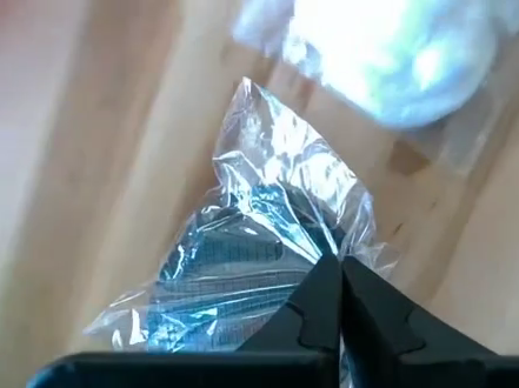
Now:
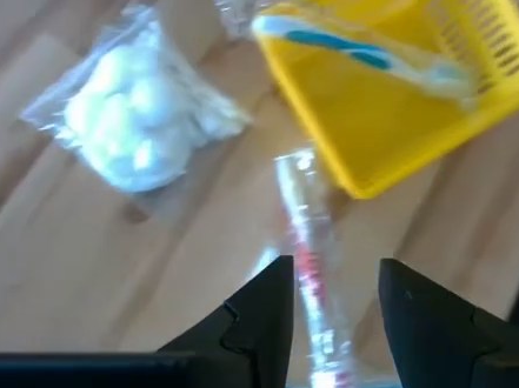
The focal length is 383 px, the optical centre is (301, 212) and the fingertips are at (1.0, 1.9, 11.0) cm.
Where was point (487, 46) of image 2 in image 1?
out of view
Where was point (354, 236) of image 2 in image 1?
out of view
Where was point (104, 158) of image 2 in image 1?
[369, 79]
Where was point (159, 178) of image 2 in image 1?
[452, 98]
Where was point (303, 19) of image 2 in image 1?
out of view
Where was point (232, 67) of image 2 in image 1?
out of view
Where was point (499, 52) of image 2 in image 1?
out of view
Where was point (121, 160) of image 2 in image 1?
[395, 78]
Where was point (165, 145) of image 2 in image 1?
[466, 39]
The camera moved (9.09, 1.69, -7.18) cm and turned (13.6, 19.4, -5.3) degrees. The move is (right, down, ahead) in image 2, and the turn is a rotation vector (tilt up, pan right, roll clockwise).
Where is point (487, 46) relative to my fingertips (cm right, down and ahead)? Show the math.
Match in image 1: out of view, so can't triangulate
Depth by eye ≈ 25.0 cm
Right of the camera ≈ 12.3 cm
Down from the camera ≈ -11.0 cm
Offset = (right, down, depth) − fingertips = (12.3, -11.0, 25.0) − (1.0, 1.9, 11.0) = (11.3, -12.9, 14.0) cm
Between the fingers? no
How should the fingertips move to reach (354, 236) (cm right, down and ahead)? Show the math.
Match in image 1: out of view, so can't triangulate
Depth by eye ≈ 25.5 cm
Right of the camera = (x − centre x) × depth / focal length = (354 − 301) × 25.5 / 383 = 3.5 cm
Down from the camera = (y − centre y) × depth / focal length = (236 − 212) × 25.5 / 383 = 1.6 cm
Offset = (right, down, depth) − fingertips = (3.5, 1.6, 25.5) − (1.0, 1.9, 11.0) = (2.5, -0.3, 14.5) cm
Between the fingers? no
